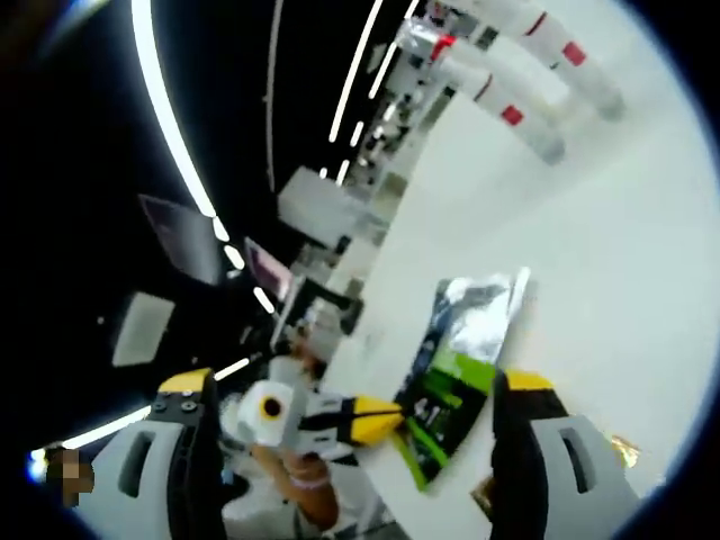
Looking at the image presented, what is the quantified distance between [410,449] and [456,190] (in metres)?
0.357

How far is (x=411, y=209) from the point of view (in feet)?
1.964

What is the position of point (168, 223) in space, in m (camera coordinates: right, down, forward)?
(-0.710, -0.174, 0.680)

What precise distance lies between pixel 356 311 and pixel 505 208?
0.433 meters

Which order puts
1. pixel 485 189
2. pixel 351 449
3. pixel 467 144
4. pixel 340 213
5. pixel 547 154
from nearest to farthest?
pixel 547 154 → pixel 351 449 → pixel 485 189 → pixel 467 144 → pixel 340 213

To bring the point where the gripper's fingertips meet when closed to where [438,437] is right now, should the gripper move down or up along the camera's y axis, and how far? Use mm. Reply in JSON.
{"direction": "down", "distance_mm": 61}

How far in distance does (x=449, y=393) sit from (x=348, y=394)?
0.257m

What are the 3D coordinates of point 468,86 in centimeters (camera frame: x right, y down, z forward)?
(8.2, -13.6, 12.4)

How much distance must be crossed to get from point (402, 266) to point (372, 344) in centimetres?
15.8

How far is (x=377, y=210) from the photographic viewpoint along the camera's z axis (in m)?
3.638

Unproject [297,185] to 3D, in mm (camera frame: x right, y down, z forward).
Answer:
(-1178, -1672, 4420)

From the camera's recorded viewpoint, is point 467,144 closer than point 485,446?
No

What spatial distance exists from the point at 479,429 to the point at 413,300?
218 mm

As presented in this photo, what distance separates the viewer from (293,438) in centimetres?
20.7

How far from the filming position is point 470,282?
0.200 meters

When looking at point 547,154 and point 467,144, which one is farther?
point 467,144

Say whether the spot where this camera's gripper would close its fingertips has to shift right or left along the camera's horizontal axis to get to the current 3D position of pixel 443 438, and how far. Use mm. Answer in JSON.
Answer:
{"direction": "right", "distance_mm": 47}

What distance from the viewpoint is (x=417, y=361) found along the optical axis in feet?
0.700

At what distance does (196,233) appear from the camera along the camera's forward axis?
718 millimetres

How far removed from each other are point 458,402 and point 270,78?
11.041 feet

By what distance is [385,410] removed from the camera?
0.618 ft

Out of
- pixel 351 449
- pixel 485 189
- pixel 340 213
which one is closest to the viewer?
pixel 351 449

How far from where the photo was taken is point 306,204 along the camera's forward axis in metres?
4.379

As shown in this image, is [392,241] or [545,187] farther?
[392,241]

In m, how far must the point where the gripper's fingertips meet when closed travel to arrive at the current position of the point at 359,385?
0.247

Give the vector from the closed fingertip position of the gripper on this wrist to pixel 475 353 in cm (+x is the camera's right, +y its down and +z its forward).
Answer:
(7.3, 0.5, 2.1)

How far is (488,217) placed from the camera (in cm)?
22.0
